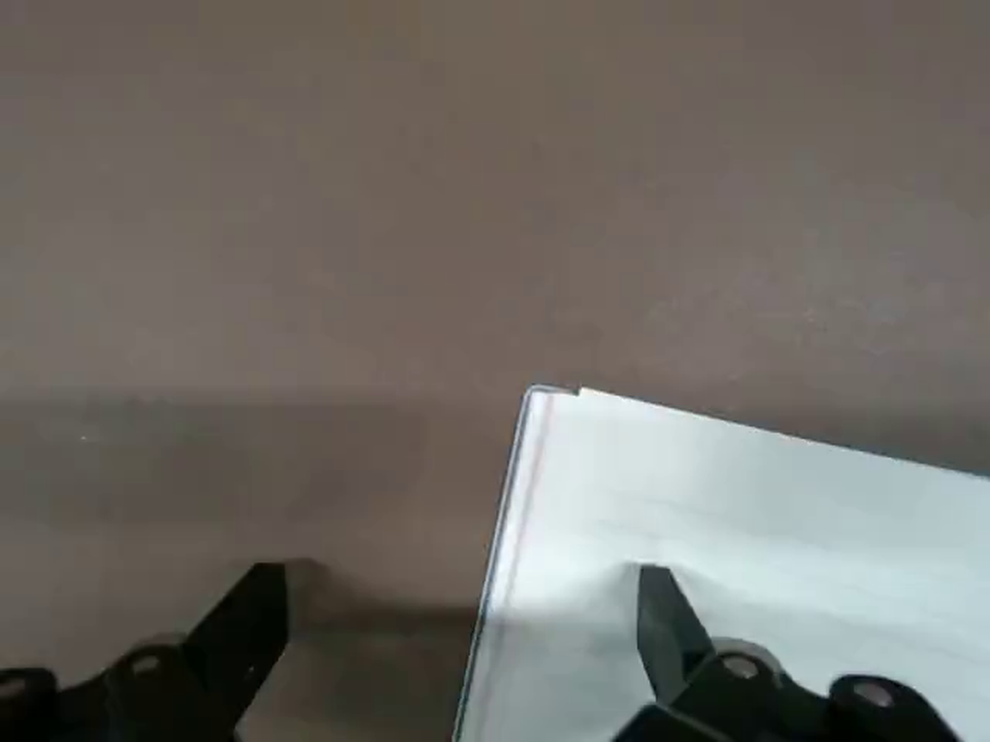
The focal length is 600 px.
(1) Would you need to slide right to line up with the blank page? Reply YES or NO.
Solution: YES
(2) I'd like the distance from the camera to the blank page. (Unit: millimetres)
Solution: about 140 mm
